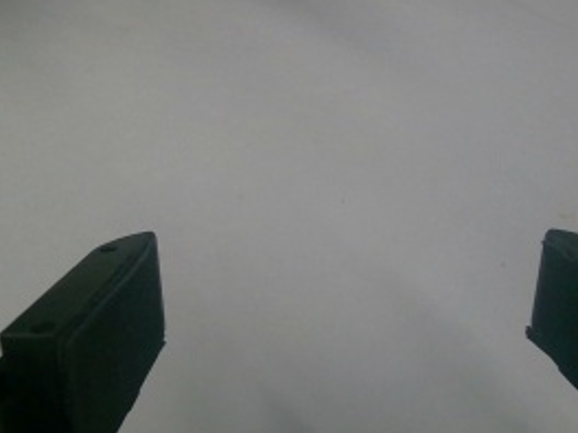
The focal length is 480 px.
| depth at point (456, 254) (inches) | 7.5 |
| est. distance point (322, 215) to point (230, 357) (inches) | 2.8 |
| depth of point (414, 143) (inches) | 9.2 |
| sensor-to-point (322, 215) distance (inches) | 7.8 |
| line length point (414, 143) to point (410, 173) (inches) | 0.9 |
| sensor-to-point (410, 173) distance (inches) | 8.6 |
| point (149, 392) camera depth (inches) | 5.7 |
